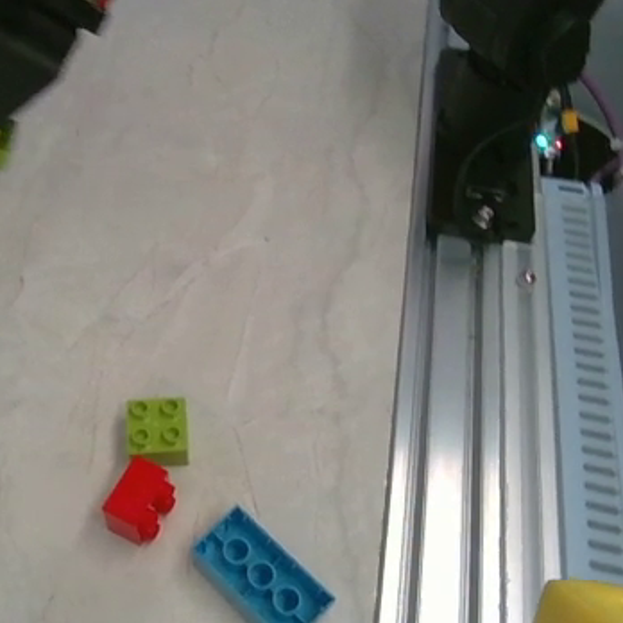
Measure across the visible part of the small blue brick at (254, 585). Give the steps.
True size ≈ 3.4 cm
Endpoints: (235, 605), (287, 553)
Size in pixels = √((287 − 235)² + (605 − 553)²) = 74 px
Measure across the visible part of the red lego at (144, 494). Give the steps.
True size ≈ 3.7 cm
Endpoints: (121, 535), (159, 468)
Size in pixels = √((159 − 121)² + (535 − 468)²) = 77 px
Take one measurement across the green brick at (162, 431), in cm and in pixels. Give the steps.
True size ≈ 3.0 cm
Endpoints: (128, 431), (187, 431)
Size in pixels = 187 − 128 = 59 px
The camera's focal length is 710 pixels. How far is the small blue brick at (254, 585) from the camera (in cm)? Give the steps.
Depth = focal length × true size / size in pixels = 710 × 3.4 / 74 = 32.6 cm
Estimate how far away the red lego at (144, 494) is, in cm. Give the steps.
Depth = focal length × true size / size in pixels = 710 × 3.7 / 77 = 34.1 cm
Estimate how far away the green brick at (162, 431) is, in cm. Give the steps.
Depth = focal length × true size / size in pixels = 710 × 3.0 / 59 = 36.1 cm
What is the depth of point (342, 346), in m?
0.420
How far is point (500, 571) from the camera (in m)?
0.350
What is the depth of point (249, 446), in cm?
38.3
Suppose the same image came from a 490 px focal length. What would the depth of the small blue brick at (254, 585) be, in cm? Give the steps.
Depth = focal length × true size / size in pixels = 490 × 3.4 / 74 = 22.5 cm
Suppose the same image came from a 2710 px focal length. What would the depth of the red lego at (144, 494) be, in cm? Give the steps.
Depth = focal length × true size / size in pixels = 2710 × 3.7 / 77 = 130.2 cm
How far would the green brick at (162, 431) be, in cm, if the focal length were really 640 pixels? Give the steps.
Depth = focal length × true size / size in pixels = 640 × 3.0 / 59 = 32.5 cm
